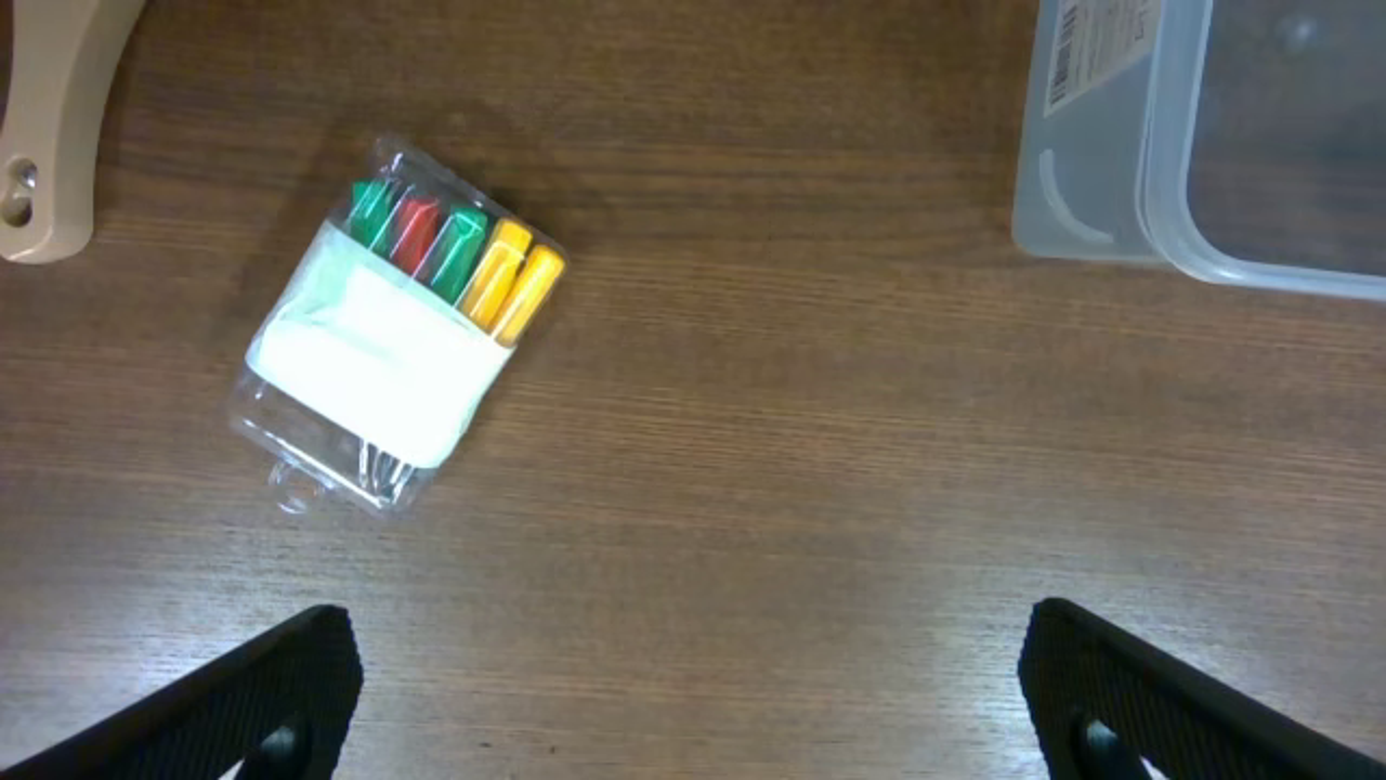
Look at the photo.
> If I poke the wooden handle on its right side, will it slide toward the centre of the photo?
A. yes
B. no
B.
> Which side, right or left, should the arm veer to deliberately nudge the wooden handle?
A. left
B. right
A.
